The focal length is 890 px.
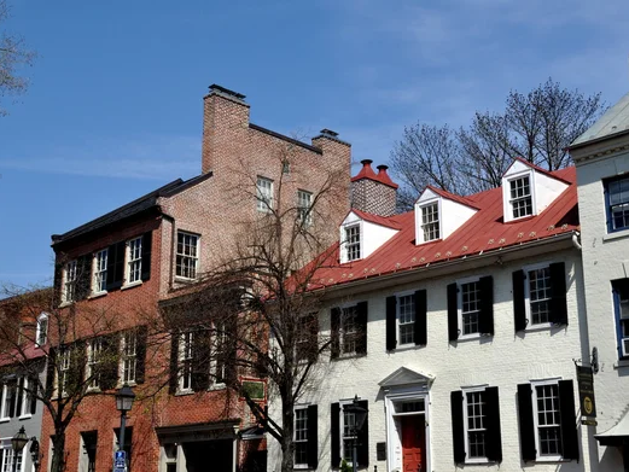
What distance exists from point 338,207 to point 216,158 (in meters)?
5.08

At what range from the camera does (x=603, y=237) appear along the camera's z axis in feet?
67.4

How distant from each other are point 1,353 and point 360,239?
14.5 m

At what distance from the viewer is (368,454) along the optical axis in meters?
24.8

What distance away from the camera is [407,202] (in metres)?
41.8

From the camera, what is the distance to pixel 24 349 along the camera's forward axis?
39.8m

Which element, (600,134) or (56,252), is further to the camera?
(56,252)

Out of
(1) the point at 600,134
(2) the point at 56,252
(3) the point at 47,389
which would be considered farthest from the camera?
(2) the point at 56,252

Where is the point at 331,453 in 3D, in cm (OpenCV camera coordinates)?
(49, 625, 2571)

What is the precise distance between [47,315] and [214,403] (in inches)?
390

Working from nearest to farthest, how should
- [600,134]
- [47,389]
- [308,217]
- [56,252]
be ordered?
1. [600,134]
2. [308,217]
3. [47,389]
4. [56,252]

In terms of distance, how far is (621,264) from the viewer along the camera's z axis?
20.1m

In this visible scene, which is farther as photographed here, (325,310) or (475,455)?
(325,310)

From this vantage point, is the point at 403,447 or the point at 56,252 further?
the point at 56,252

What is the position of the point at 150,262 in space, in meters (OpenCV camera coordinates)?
(-5.95, 0.96, 32.51)

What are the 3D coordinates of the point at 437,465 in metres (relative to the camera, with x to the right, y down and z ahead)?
(3.17, 5.91, 22.98)

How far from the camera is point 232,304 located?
23.9 meters

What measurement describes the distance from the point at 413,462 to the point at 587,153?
30.7ft

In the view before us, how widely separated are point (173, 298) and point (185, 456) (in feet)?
17.4

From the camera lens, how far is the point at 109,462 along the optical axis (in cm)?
3260

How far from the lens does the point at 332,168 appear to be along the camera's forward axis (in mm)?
38399

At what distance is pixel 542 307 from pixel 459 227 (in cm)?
500

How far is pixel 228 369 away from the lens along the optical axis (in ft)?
80.8
